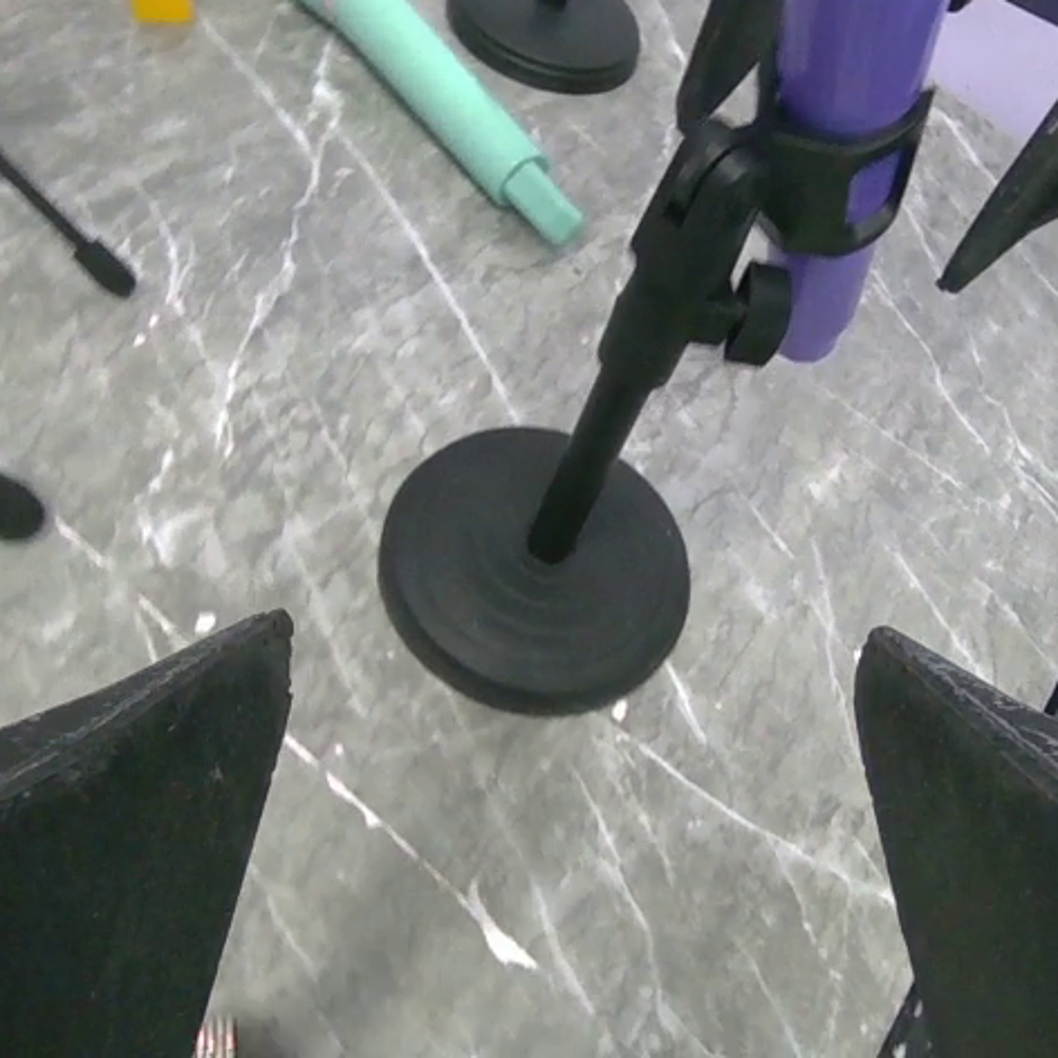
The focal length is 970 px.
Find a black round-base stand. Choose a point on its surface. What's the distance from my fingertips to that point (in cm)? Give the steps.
Where the fingertips would meet: at (572, 640), depth ≈ 14.9 cm
Black round-base stand: at (545, 637), depth ≈ 33.4 cm
Ahead = object depth - fingertip depth = 33.4 - 14.9 = 18.5 cm
Right of the fingertips ≈ -1.7 cm
Down from the fingertips ≈ 2.1 cm
Total distance = sqrt(ahead^2 + right^2 + down^2) = sqrt(18.5^2 + (-1.7)^2 + 2.1^2) = 18.7 cm
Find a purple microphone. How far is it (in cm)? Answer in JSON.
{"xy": [861, 25], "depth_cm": 20.3}
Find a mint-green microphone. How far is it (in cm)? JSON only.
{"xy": [433, 104], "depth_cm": 45.3}
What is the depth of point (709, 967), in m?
0.307
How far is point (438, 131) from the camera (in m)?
0.457
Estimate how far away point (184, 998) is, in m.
0.113
